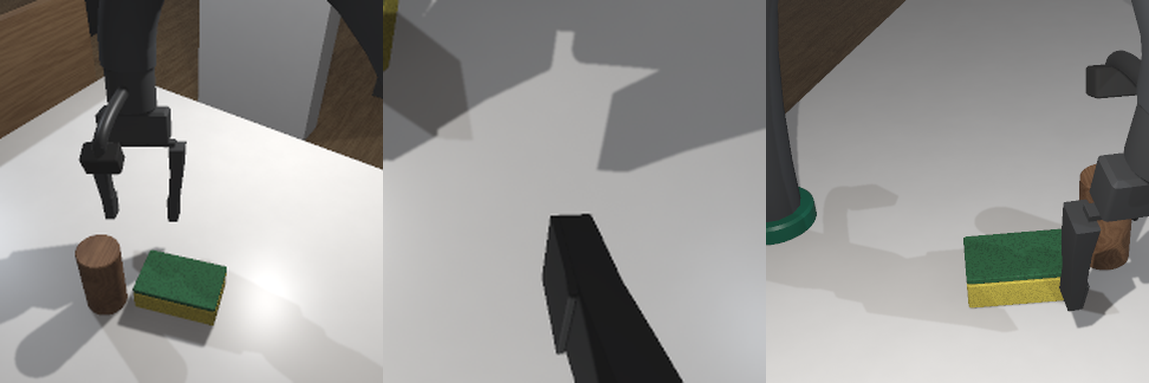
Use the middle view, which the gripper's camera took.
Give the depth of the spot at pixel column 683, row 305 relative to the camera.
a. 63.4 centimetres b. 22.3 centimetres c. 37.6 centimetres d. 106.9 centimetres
b
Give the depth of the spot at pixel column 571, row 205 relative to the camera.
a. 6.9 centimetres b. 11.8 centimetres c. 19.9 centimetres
c
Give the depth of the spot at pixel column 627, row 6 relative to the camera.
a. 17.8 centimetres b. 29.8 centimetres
a
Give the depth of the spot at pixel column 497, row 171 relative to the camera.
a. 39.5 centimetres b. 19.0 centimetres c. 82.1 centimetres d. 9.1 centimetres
b
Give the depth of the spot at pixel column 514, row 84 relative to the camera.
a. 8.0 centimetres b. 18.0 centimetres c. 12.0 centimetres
b
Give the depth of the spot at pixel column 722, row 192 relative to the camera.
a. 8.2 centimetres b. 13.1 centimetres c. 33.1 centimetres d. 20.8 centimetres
d
